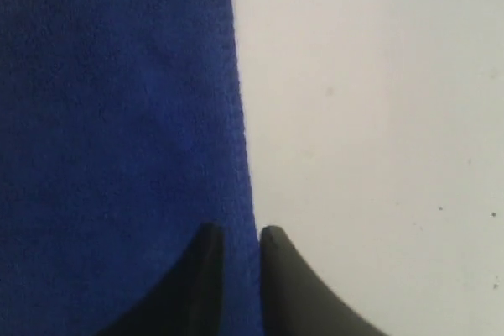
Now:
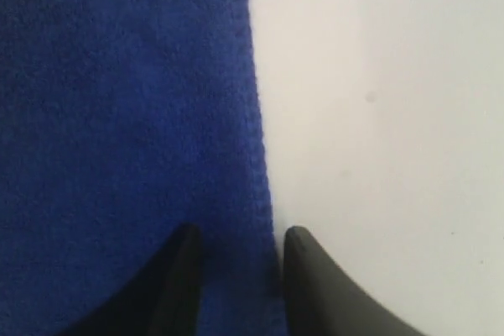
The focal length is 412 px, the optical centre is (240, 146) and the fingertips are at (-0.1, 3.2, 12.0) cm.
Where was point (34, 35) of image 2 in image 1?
[59, 41]
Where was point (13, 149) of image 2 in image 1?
[38, 132]
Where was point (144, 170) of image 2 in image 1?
[146, 155]
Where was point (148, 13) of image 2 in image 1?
[152, 27]
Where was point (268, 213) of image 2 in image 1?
[249, 197]
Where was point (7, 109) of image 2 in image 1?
[34, 100]
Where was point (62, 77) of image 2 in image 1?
[81, 76]
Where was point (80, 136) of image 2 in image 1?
[94, 125]
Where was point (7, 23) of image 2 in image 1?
[37, 31]
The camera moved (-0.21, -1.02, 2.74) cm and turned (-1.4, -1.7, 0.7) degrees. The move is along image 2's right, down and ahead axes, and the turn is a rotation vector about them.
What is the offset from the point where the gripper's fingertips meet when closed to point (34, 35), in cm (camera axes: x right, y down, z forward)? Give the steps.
In image 1: (59, 41)
Lens distortion: small
With the camera's turn undone = (59, 41) rotated by (1.4, 1.7, -0.7) degrees = (71, 34)
Disparity in x = 71 - 34 = 37 px
Pixels from centre = 71 - 240 = -169 px
Depth = (focal length × move right - pixels from centre × move ahead) / disparity = (412 × (-0.21) - (-169) × 2.74) / 37 = (-86.52 - (-463.06)) / 37 = 376.54 / 37 = 10.2 cm
Right of the camera = (x - centre x) × depth / focal length = (34 - 240) × 10.2 / 412 = -5.1 cm
Down from the camera = (y - centre y) × depth / focal length = (35 - 146) × 10.2 / 412 = -2.7 cm
From the fingertips = (right, down, depth) - fingertips = (-5.1, -2.7, 10.2) - (-0.1, 3.2, 12.0) = (-5.0, -5.9, -1.8) cm
Is that point where the fingertips would close? no
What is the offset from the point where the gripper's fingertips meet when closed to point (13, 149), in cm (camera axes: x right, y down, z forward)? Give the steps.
In image 1: (38, 132)
Lens distortion: small
With the camera's turn undone = (38, 132) rotated by (1.4, 1.7, -0.7) degrees = (53, 125)
Disparity in x = 53 - 13 = 40 px
Pixels from centre = 53 - 240 = -187 px
Depth = (focal length × move right - pixels from centre × move ahead) / disparity = (412 × (-0.21) - (-187) × 2.74) / 40 = (-86.52 - (-512.38)) / 40 = 425.86 / 40 = 10.6 cm
Right of the camera = (x - centre x) × depth / focal length = (13 - 240) × 10.6 / 412 = -5.8 cm
Down from the camera = (y - centre y) × depth / focal length = (149 - 146) × 10.6 / 412 = 0.1 cm
From the fingertips = (right, down, depth) - fingertips = (-5.8, 0.1, 10.6) - (-0.1, 3.2, 12.0) = (-5.7, -3.1, -1.4) cm
Is that point where the fingertips would close? no
